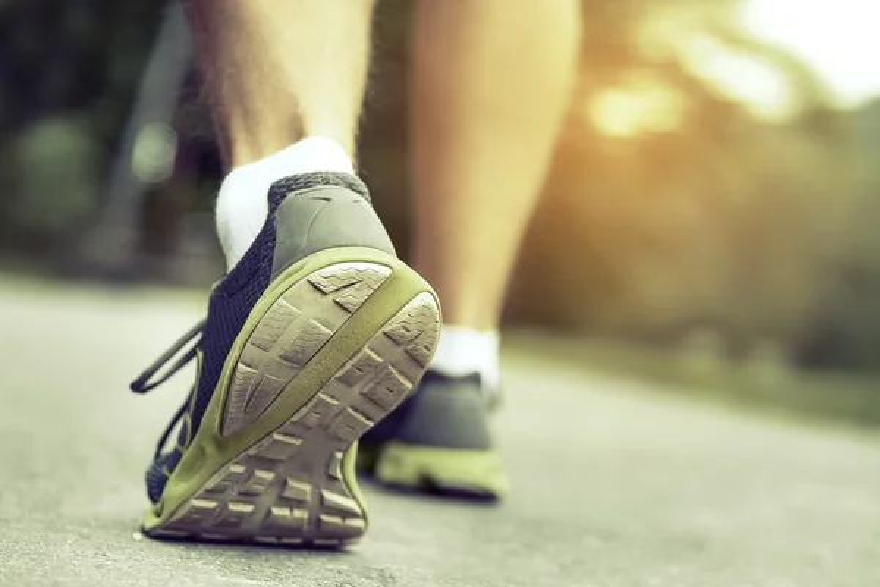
I want to know how far the navy blue sneaker seen at [291, 376] is from the camera. (in inches) 42.4
